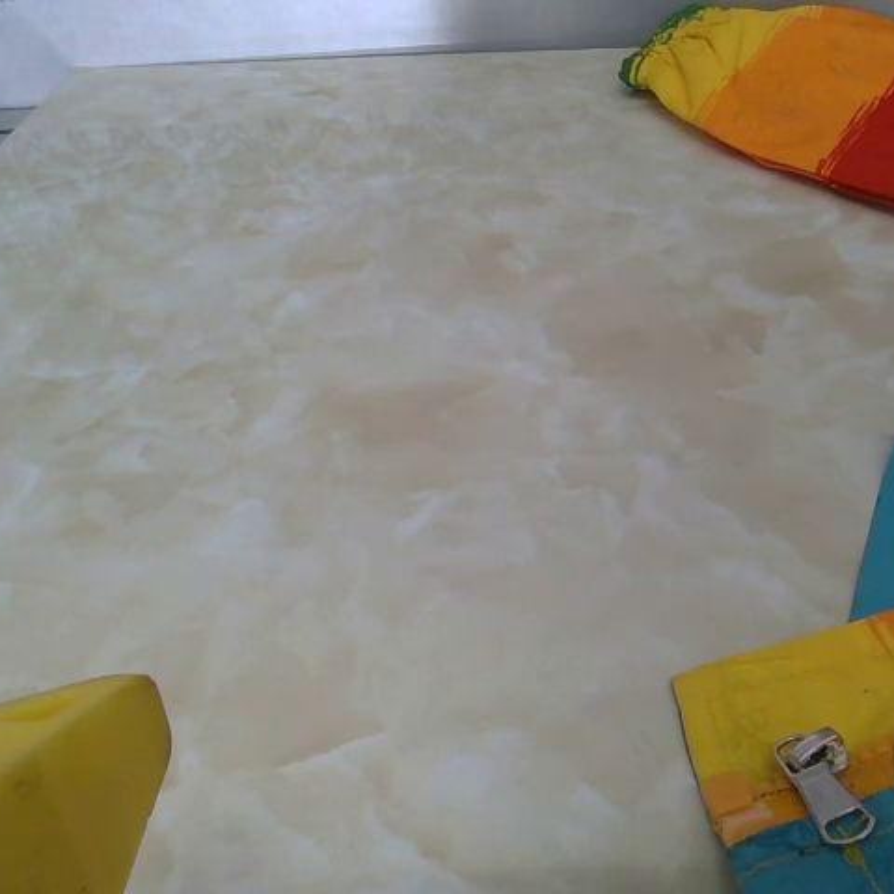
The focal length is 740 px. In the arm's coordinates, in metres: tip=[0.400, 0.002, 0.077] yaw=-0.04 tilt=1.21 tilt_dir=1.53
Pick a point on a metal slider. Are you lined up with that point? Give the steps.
Metal slider: at (811, 758)
Where the gripper would land if lowered straight down: (532, 855)
Gap right in the picture ≈ 0.054 m
Gap up in the picture ≈ 0.015 m
Picture right, in the arm's axes = (cos(yaw), sin(yaw)) = (cos(-0.04), sin(-0.04)) = (0.999, -0.040)
Picture up, in the arm's axes = (-sin(yaw), cos(yaw)) = (0.040, 0.999)
Move = gap right * picture right + gap up * picture up = 0.054 * (0.999, -0.040) + 0.015 * (0.040, 0.999) = (0.055, 0.013) m
Goal = tip + move = (0.400, 0.002) + (0.055, 0.013) = (0.455, 0.015) m
Length of the move = sqrt(0.055^2 + 0.013^2) = 0.057 m
Lined up (within 0.02 m)? 0.057 >= 0.02, so no
